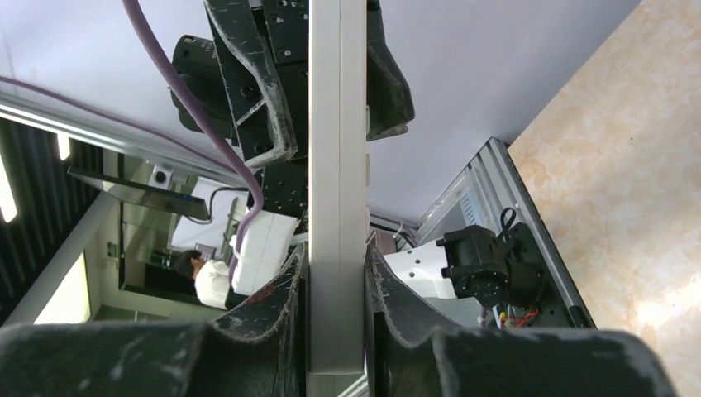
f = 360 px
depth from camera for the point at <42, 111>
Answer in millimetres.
Approx. 647 mm.

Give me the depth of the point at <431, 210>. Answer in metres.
Approx. 0.834 m.

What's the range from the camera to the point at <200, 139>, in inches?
Approx. 27.6 in.

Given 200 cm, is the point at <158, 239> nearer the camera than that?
No.

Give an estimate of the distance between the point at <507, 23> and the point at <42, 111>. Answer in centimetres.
Approx. 82.0 cm.

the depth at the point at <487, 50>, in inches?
Approx. 22.7 in.

